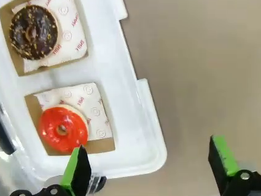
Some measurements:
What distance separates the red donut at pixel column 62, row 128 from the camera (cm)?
38 cm or so.
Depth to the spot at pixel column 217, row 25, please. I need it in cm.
33 cm.
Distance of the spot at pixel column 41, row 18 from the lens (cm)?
About 32 cm.
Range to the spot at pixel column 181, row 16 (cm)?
I'd estimate 33 cm.
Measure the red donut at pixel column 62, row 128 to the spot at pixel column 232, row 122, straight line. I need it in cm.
Best guess: 31 cm.
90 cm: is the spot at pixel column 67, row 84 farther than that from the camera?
nope
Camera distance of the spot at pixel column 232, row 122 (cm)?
I'd say 38 cm.
